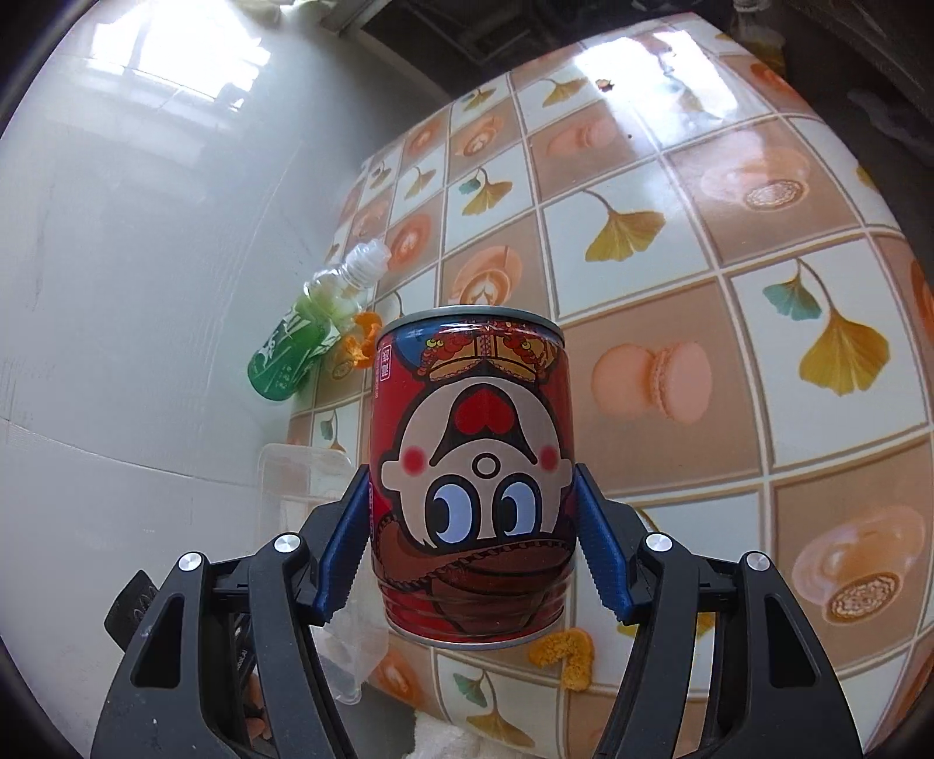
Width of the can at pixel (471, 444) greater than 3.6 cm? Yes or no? yes
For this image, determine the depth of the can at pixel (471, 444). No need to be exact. Approximately 3 in.
